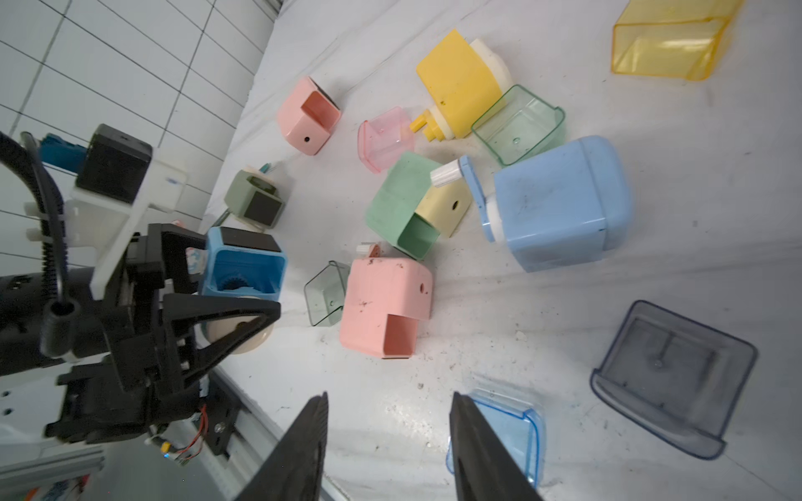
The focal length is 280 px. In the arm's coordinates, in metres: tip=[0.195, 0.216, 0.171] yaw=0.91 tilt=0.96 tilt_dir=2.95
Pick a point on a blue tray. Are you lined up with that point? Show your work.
Blue tray: pixel (508, 429)
Where the gripper would land if lowered straight down: (501, 384)
Offset right in the image ≈ 0.002 m
Offset up in the image ≈ -0.029 m
Image right, in the arm's axes = (cos(yaw), sin(yaw)) = (cos(0.91), sin(0.91)) = (0.614, 0.790)
Image up, in the arm's axes = (-sin(yaw), cos(yaw)) = (-0.790, 0.614)
Move = offset right × image right + offset up × image up = 0.002 × (0.614, 0.790) + (-0.029) × (-0.790, 0.614) = (0.024, -0.016) m
Goal = tip + move = (0.195, 0.216) + (0.024, -0.016) = (0.219, 0.200) m
Distance to move = √(0.024² + (-0.016)²) = 0.029 m
Lined up (within 0.02 m)? 0.029 ≥ 0.02, so no
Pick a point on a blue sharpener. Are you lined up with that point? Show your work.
Blue sharpener: pixel (242, 260)
Where the gripper would land if lowered straight down: (501, 384)
Offset right in the image ≈ -0.162 m
Offset up in the image ≈ 0.087 m
Image right, in the arm's axes = (cos(yaw), sin(yaw)) = (cos(0.91), sin(0.91)) = (0.614, 0.790)
Image up, in the arm's axes = (-sin(yaw), cos(yaw)) = (-0.790, 0.614)
Move = offset right × image right + offset up × image up = -0.162 × (0.614, 0.790) + 0.087 × (-0.790, 0.614) = (-0.168, -0.075) m
Goal = tip + move = (0.195, 0.216) + (-0.168, -0.075) = (0.027, 0.141) m
Distance to move = √((-0.168)² + (-0.075)²) = 0.184 m
Lined up (within 0.02 m)? 0.184 ≥ 0.02, so no
